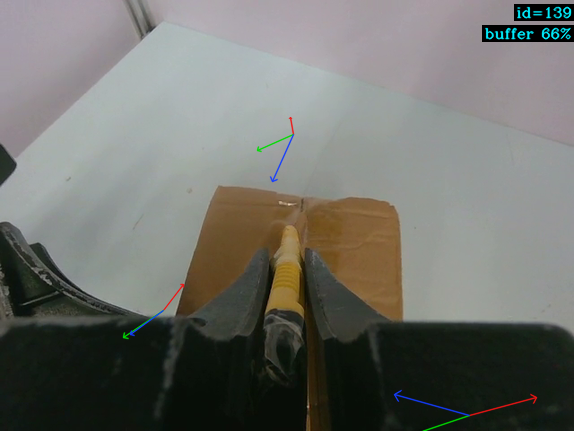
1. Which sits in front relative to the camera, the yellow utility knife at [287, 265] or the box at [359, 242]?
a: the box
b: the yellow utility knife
b
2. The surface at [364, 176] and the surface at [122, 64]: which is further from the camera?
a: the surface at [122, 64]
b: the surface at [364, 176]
a
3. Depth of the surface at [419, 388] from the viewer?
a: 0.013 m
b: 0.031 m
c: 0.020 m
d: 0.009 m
b
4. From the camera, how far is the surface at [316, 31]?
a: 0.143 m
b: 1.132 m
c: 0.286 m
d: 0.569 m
d
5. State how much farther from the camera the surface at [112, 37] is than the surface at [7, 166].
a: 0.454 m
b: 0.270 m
a
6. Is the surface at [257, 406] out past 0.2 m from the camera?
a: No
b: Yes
a
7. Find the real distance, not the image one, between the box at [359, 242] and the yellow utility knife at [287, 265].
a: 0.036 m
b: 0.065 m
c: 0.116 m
c
